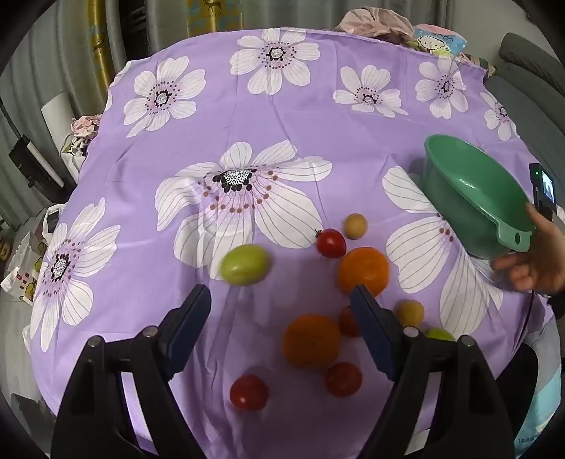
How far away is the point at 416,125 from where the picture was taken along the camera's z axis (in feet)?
1.427

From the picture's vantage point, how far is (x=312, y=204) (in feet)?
0.832

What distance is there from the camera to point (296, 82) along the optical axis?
0.484 meters

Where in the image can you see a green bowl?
[476,201]

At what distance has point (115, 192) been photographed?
0.898 ft

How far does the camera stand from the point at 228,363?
0.485ft

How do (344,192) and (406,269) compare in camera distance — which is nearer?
(406,269)

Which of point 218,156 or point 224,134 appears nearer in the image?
point 218,156

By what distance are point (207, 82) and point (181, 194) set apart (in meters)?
0.420

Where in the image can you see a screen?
(548,187)

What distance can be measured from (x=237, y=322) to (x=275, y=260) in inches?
2.84

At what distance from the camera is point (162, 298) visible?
0.178m

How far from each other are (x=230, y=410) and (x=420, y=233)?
9.91 inches

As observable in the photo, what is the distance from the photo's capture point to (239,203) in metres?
0.247

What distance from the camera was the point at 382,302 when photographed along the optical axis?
7.08 inches

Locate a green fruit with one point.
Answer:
[245,265]

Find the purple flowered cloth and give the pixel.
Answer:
(282,117)

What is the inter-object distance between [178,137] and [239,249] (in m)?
0.335

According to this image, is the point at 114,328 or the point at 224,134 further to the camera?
the point at 224,134

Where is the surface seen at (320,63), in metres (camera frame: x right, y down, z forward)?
(0.102, -0.468, 0.468)

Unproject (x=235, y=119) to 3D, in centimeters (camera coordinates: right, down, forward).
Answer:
(-10.4, -24.0, 41.6)
